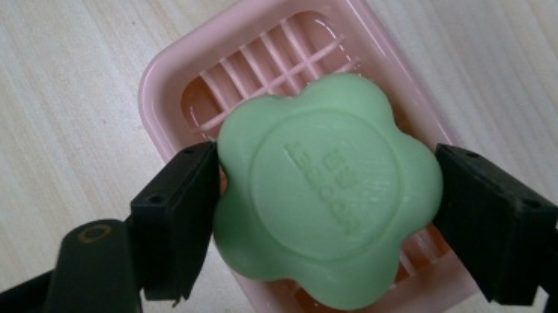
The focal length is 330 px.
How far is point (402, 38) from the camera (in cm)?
13.6
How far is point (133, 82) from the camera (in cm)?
14.2
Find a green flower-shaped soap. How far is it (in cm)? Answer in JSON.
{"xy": [316, 230], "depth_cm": 7.3}
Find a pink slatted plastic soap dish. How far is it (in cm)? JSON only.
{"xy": [301, 32], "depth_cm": 12.2}
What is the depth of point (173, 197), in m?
0.067
